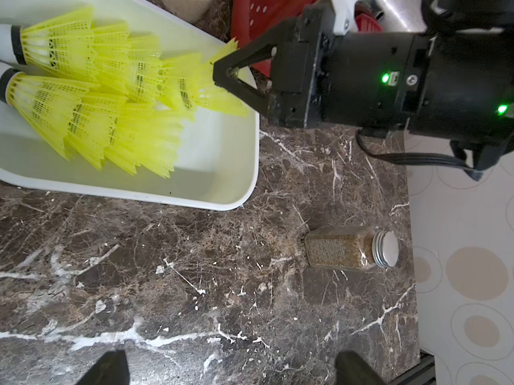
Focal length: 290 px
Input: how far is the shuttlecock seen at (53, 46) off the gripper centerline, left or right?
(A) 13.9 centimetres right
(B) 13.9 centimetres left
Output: B
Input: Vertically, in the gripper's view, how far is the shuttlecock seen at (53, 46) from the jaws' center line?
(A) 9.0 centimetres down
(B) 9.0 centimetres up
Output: B
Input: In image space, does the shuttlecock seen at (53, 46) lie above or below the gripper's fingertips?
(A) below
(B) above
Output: B
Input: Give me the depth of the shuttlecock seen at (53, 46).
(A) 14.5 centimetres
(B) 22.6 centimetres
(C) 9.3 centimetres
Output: B
